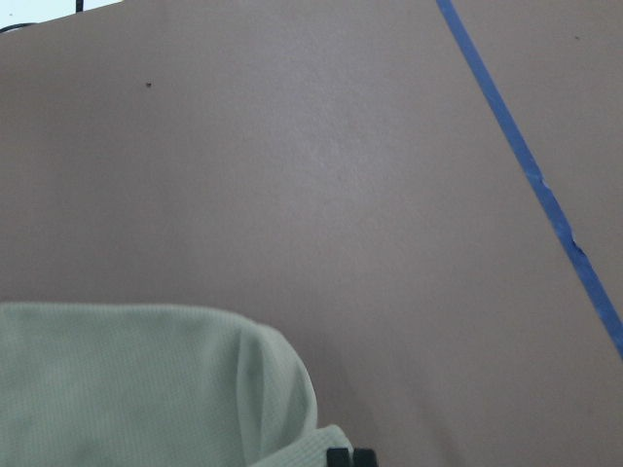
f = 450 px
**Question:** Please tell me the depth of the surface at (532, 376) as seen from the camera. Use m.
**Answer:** Roughly 0.240 m.

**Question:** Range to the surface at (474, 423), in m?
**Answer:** Roughly 0.233 m.

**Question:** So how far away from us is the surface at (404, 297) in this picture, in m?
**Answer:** Roughly 0.256 m.

